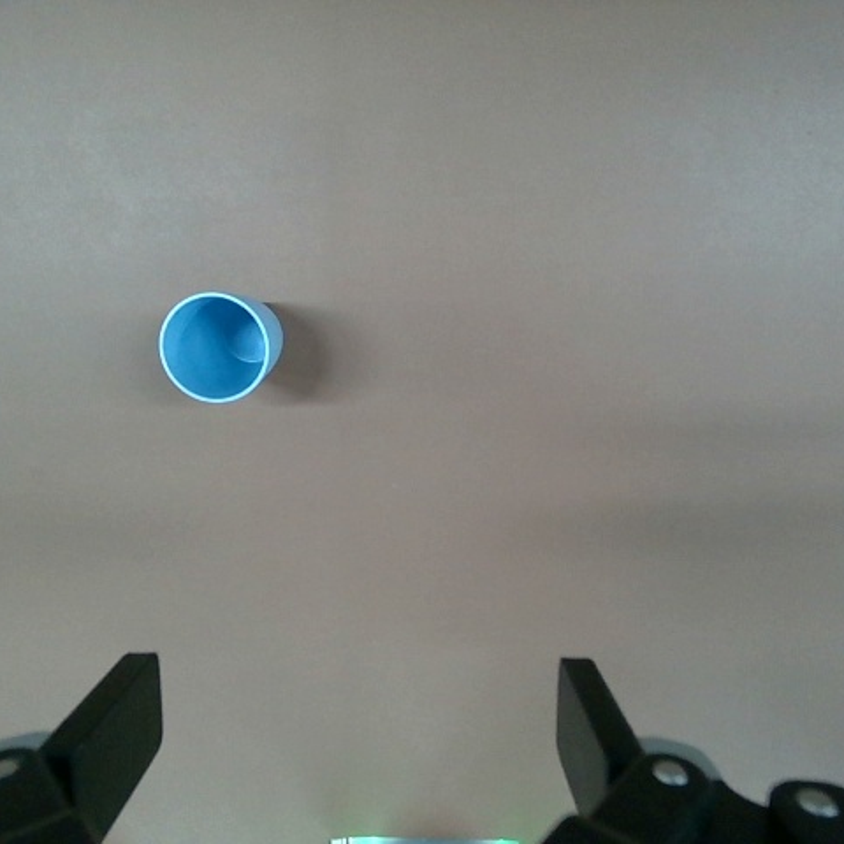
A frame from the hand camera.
Question: Determine the lateral and vertical displacement of the end effector required to align it with the cup located at <217, 345> in the gripper frame. Answer in cm.
Answer: left by 14.6 and up by 7.8

Question: would 86 cm of forward travel leave the gripper short of the cup located at <217, 345>
Answer: no

